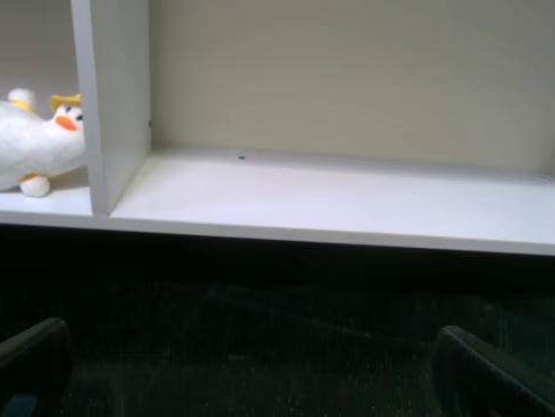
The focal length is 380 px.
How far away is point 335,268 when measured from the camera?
417 millimetres

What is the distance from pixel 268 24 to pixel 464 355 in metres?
0.410

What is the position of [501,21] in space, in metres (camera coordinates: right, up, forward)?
(0.247, 0.207, 0.436)

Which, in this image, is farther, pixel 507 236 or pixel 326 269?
pixel 326 269

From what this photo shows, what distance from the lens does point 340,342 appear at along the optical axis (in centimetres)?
32.4

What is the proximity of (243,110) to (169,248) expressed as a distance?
18.7 centimetres

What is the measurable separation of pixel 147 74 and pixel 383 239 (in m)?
0.300

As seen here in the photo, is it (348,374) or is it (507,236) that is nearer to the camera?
(348,374)

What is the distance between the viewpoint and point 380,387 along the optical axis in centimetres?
28.9

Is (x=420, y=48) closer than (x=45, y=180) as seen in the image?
No

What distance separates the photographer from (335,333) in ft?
1.092

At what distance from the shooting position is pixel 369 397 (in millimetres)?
280

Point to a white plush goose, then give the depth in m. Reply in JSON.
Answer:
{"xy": [6, 146], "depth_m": 0.289}

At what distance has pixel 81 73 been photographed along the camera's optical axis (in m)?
0.249

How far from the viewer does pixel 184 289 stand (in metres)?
0.359

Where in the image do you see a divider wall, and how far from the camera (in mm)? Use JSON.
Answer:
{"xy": [116, 104], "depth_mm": 300}

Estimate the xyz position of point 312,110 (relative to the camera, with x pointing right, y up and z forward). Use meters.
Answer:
(0.042, 0.119, 0.467)

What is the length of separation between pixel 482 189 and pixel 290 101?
0.803ft

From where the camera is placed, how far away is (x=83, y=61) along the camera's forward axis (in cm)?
24.6
